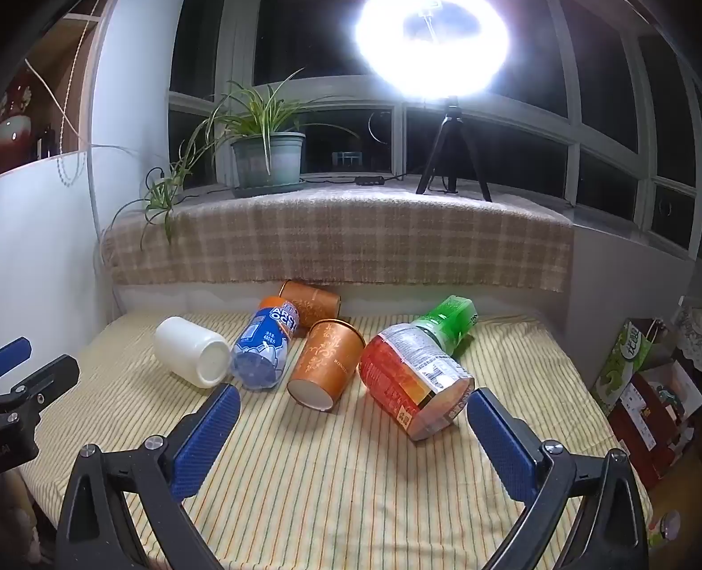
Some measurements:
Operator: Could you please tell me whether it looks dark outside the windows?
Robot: Yes, it looks dark outside the windows.
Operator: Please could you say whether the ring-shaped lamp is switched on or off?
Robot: The ring-shaped lamp is switched on.
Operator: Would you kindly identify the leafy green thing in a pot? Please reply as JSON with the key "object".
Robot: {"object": "potted plant"}
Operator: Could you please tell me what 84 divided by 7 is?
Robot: It is 12.
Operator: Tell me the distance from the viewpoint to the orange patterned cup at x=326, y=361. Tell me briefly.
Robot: Looks like 10.7 in.
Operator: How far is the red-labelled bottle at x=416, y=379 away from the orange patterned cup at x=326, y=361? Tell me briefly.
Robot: I get 3.8 in.
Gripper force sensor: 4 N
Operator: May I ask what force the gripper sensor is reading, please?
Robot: 4 N
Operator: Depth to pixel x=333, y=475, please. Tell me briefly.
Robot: It's roughly 8.0 in from the lens.
